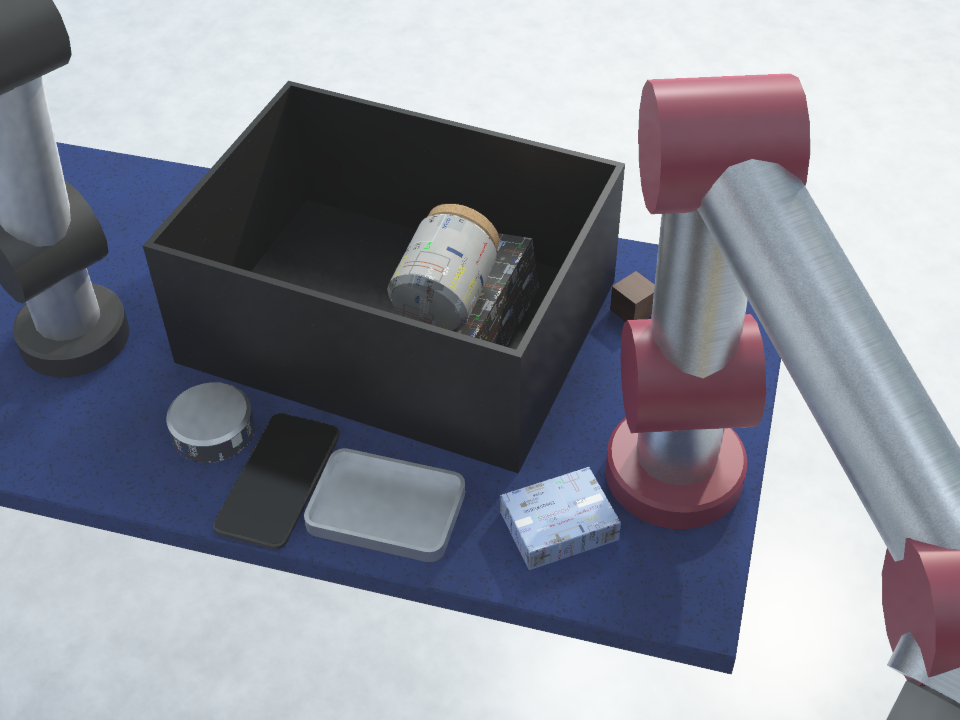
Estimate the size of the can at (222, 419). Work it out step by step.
Real size ~ 8.2 cm
Edge pixels: (170, 432), (251, 412)
Apparent size = sqrt((251 - 170)**2 + (432 - 412)**2) = 83 px
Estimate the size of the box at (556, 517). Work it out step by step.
Real size ~ 9.8 cm
Edge pixels: (511, 533), (608, 501)
Apparent size = sqrt((608 - 511)**2 + (533 - 501)**2) = 102 px
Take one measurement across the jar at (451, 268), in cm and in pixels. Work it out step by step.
Real size ~ 8.4 cm
Edge pixels: (407, 248), (484, 284)
Apparent size = sqrt((484 - 407)**2 + (284 - 248)**2) = 85 px
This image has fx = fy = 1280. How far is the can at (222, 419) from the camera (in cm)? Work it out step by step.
Distance from the camera = focal length * real size / apparent size = 1280 * 8.2 / 83 = 126.5 cm
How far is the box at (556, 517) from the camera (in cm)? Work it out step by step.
Distance from the camera = focal length * real size / apparent size = 1280 * 9.8 / 102 = 123.0 cm
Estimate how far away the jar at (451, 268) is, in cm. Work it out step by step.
Distance from the camera = focal length * real size / apparent size = 1280 * 8.4 / 85 = 126.5 cm
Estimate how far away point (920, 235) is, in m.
2.56
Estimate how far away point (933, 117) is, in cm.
282.3
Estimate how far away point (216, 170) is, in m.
1.34
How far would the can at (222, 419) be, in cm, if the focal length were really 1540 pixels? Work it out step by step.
Distance from the camera = focal length * real size / apparent size = 1540 * 8.2 / 83 = 152.1 cm
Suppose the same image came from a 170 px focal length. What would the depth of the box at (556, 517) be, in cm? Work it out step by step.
Distance from the camera = focal length * real size / apparent size = 170 * 9.8 / 102 = 16.3 cm
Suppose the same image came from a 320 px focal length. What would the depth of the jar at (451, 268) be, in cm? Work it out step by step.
Distance from the camera = focal length * real size / apparent size = 320 * 8.4 / 85 = 31.6 cm
